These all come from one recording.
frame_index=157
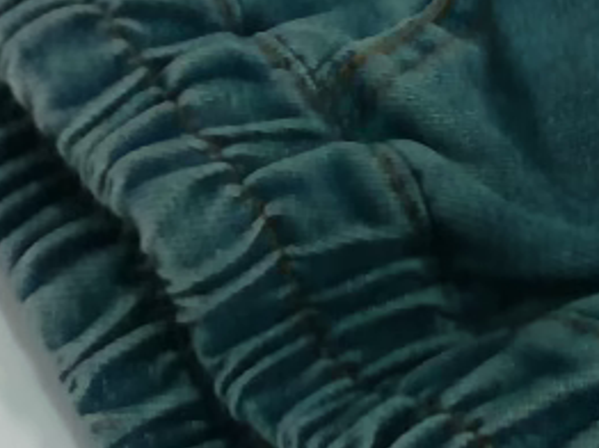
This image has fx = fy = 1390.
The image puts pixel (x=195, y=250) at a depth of 195 millimetres.
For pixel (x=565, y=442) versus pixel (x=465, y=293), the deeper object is pixel (x=465, y=293).
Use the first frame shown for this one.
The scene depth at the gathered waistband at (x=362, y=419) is 191 millimetres.
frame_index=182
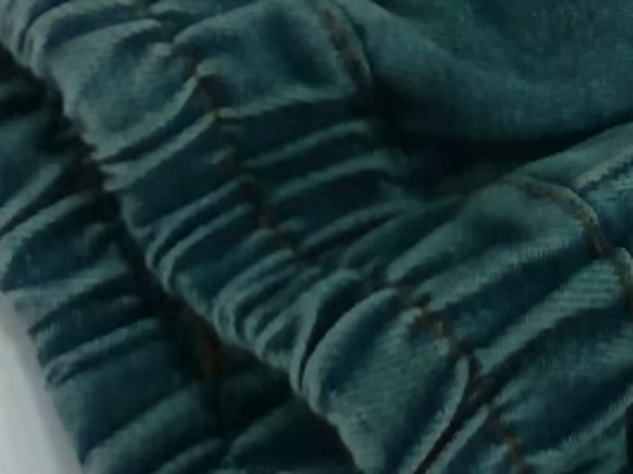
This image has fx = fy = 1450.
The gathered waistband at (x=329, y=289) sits 187 millimetres from the camera.
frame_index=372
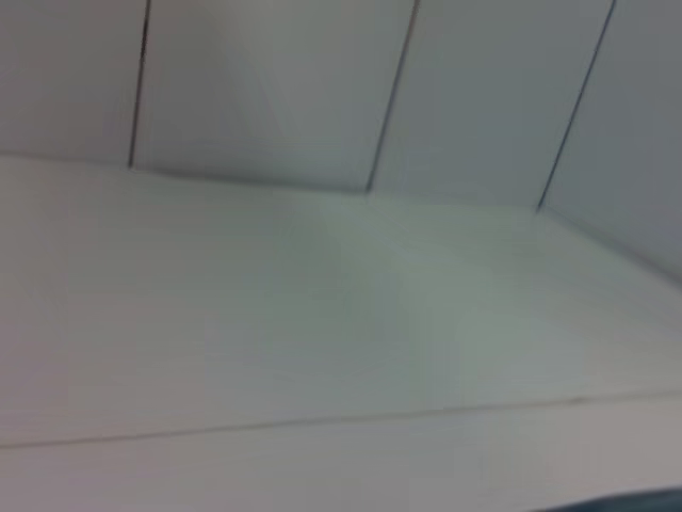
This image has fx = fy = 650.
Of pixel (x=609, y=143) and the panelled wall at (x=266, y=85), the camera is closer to the panelled wall at (x=266, y=85).
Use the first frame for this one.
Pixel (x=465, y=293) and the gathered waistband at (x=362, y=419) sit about 33 millimetres from each other.
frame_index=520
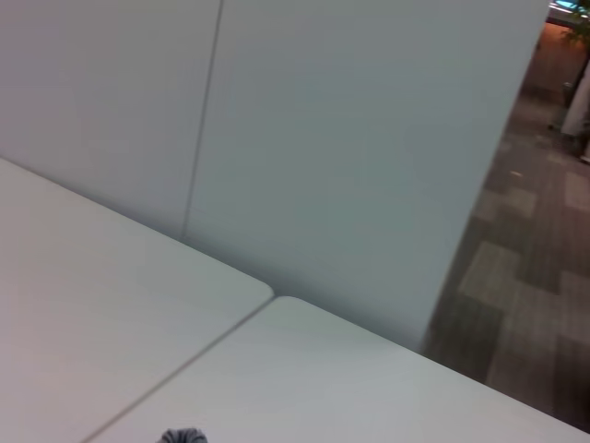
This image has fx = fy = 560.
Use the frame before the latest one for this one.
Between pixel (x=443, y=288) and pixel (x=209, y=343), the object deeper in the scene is pixel (x=443, y=288).
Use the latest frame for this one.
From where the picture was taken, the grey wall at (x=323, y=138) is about 754 millimetres away.
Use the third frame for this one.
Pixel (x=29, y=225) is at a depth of 696 millimetres.
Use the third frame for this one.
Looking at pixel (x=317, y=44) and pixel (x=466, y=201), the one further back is pixel (x=466, y=201).
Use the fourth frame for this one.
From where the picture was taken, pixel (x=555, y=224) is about 3856 millimetres away.
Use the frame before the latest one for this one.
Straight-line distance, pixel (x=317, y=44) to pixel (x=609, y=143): 580 millimetres.
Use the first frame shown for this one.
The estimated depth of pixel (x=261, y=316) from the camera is 198 millimetres.
